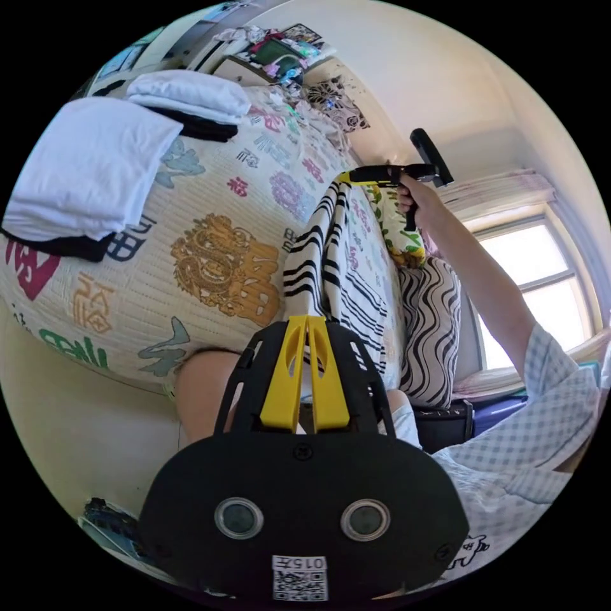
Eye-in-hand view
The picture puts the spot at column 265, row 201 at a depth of 40.1 cm.
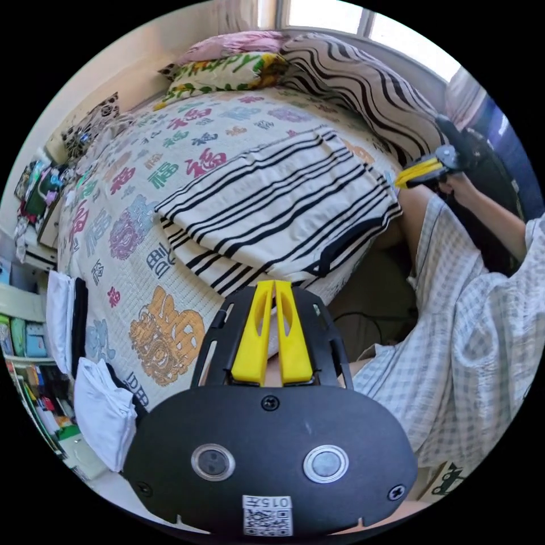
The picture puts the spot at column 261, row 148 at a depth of 39.8 cm.
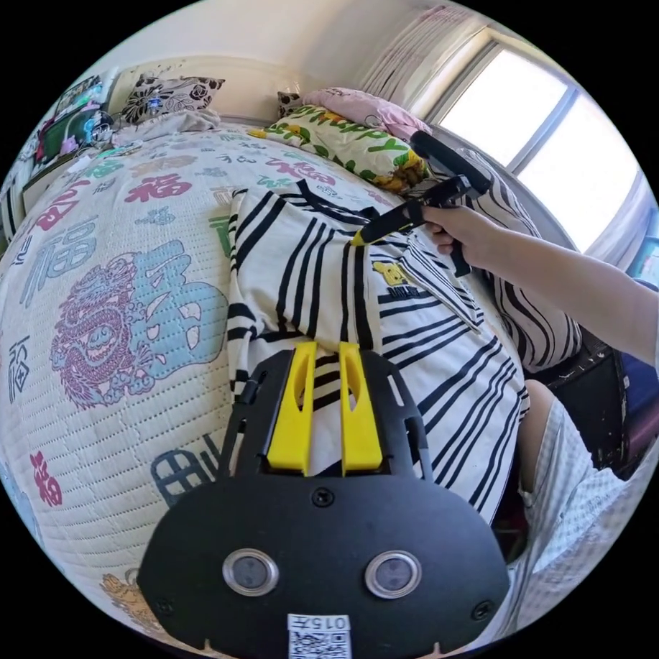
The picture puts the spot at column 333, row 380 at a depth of 20.9 cm.
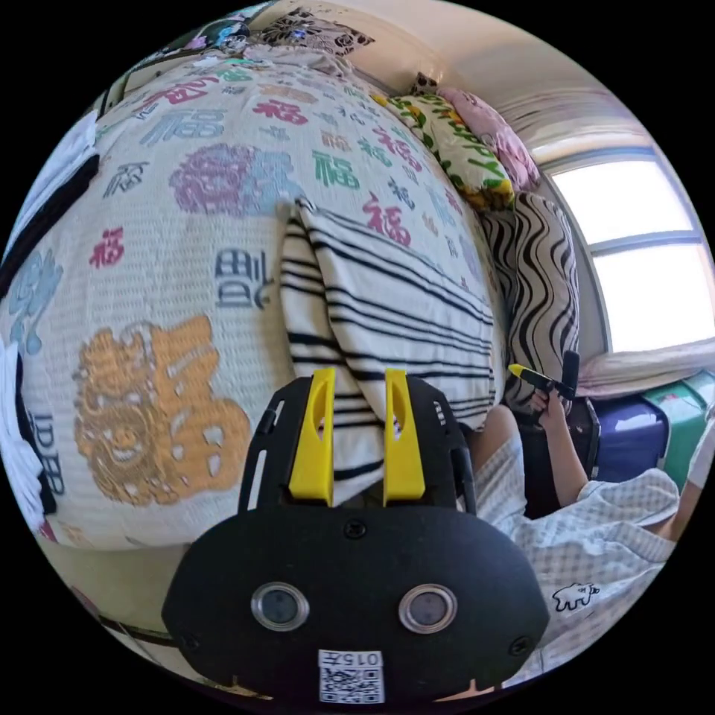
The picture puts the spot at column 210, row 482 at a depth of 16.8 cm.
